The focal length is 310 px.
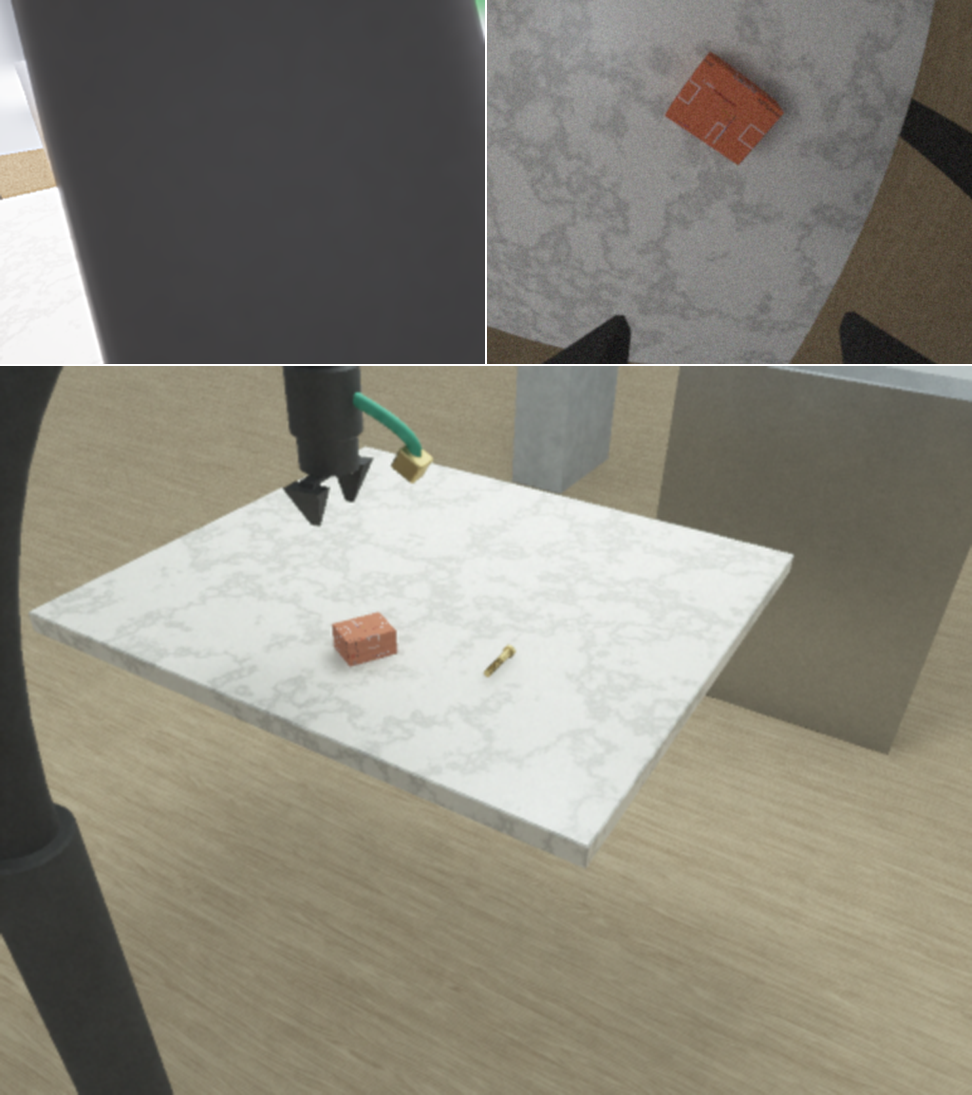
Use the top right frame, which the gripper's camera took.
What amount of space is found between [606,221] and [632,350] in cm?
24.0

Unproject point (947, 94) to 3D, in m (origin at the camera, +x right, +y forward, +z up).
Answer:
(0.899, 1.039, 0.361)

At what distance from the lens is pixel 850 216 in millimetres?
281

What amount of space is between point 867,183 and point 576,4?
280mm

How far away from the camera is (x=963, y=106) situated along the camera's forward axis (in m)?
1.060

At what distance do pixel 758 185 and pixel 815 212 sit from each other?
61 mm

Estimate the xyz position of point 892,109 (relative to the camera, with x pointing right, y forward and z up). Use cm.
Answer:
(13.4, 22.9, 6.1)

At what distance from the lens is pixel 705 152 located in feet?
0.807

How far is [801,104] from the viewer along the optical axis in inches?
8.96

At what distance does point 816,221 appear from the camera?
0.282 meters

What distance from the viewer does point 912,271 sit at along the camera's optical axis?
153.6cm

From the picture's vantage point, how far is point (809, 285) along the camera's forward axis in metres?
0.327

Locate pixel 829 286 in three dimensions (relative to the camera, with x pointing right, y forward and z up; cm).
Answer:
(11.4, 33.0, -11.9)

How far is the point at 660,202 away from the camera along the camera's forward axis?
0.877 ft

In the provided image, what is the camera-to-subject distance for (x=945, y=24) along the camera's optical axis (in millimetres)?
897
